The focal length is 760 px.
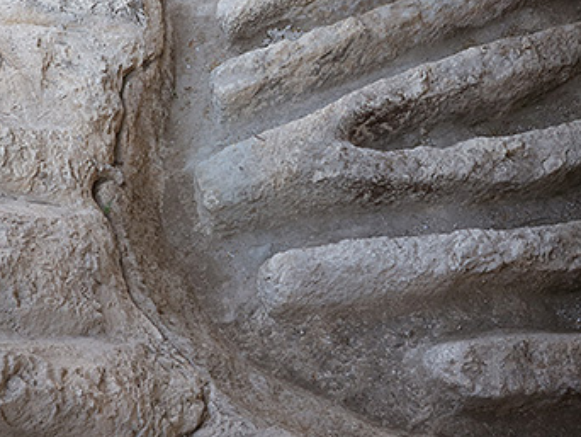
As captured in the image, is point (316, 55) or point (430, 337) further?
point (316, 55)

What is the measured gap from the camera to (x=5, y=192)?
9.63 ft

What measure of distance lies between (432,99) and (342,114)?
1.39 feet

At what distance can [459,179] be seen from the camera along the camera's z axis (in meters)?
3.14

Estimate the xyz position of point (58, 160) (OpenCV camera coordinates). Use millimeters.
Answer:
(-945, -238, 3099)

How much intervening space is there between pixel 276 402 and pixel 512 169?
135cm

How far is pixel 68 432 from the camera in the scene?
2344 millimetres

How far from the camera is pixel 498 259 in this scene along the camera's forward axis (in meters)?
2.93

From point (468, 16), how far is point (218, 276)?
1743 millimetres

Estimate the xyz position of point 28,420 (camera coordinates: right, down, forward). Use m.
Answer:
(-0.76, 0.59, 2.26)

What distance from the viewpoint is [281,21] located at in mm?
3844

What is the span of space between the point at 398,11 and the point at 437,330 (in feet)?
5.13

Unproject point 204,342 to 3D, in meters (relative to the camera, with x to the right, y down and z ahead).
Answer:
(-0.33, 0.47, 2.95)

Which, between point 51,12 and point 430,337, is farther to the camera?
point 51,12

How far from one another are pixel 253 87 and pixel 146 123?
0.53 meters

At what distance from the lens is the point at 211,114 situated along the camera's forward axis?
12.1ft

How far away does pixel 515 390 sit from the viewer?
108 inches

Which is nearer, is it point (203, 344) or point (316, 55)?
point (203, 344)

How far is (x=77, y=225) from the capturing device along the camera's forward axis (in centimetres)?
291

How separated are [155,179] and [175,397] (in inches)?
47.6

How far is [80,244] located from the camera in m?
2.86
